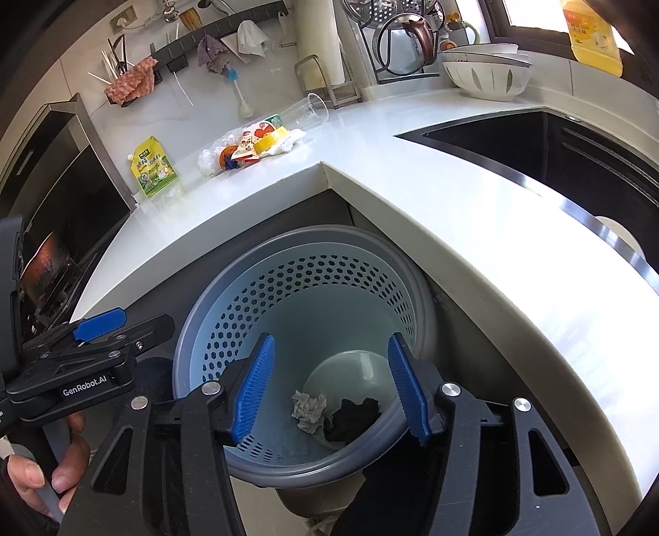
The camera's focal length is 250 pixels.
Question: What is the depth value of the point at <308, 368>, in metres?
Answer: 0.428 m

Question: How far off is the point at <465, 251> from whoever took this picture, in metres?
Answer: 0.116 m

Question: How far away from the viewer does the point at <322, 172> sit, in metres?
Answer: 0.272 m

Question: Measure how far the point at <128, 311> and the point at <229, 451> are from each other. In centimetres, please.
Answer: 25.2 cm

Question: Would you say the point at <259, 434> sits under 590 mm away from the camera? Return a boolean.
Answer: true

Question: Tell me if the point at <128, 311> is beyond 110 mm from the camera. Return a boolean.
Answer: true

